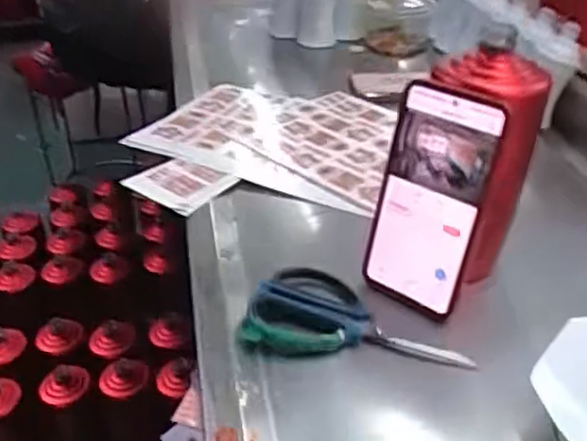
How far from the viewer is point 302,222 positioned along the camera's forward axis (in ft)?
2.236

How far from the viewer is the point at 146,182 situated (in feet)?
2.169

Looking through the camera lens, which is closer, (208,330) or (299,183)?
(208,330)

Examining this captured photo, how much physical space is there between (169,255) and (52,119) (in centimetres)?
93.2

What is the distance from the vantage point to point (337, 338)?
0.488 meters

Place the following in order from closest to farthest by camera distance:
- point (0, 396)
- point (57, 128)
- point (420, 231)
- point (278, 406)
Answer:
point (278, 406), point (420, 231), point (0, 396), point (57, 128)

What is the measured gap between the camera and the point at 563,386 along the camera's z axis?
0.430 meters

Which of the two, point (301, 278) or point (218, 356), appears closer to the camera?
point (218, 356)

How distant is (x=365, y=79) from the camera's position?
1.028 m

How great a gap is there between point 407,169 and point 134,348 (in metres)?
0.748

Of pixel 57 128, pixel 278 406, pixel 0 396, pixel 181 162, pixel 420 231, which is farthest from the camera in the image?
pixel 57 128

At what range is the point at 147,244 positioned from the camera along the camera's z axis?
51.73 inches

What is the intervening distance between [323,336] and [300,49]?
70.6cm

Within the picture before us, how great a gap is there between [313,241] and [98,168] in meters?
1.565

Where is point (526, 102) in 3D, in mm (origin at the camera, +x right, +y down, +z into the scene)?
(162, -82, 476)

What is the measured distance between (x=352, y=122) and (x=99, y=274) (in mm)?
639

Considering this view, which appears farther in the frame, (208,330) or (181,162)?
(181,162)

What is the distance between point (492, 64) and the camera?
49.7cm

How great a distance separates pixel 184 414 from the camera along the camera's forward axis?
0.753 m

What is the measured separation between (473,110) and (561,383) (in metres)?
0.189

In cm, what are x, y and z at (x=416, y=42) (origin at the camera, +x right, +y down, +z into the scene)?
(20.1, -29.2, 110.9)

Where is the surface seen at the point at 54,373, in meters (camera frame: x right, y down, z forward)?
(-0.372, 0.237, 1.022)

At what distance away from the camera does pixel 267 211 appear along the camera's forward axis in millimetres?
682
